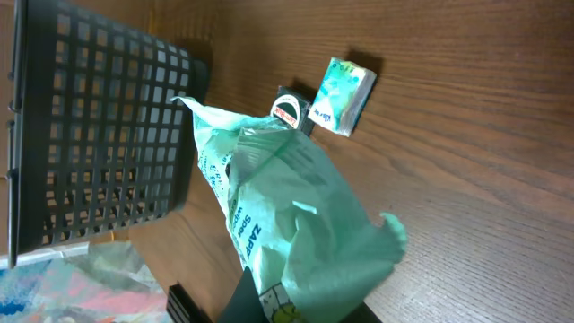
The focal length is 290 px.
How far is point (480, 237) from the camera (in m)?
0.242
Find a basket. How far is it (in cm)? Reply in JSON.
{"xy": [102, 148], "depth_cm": 46.1}
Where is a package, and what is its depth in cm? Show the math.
Pixel: (342, 97)
Edge pixels: (328, 129), (355, 65)
Size in the image = √((355 - 328)² + (129 - 65)²) = 69 px
True size ≈ 7.1 cm
Depth = focal length × true size / size in the image = 290 × 7.1 / 69 = 29.8 cm
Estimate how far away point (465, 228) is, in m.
0.249
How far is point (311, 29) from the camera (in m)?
0.380
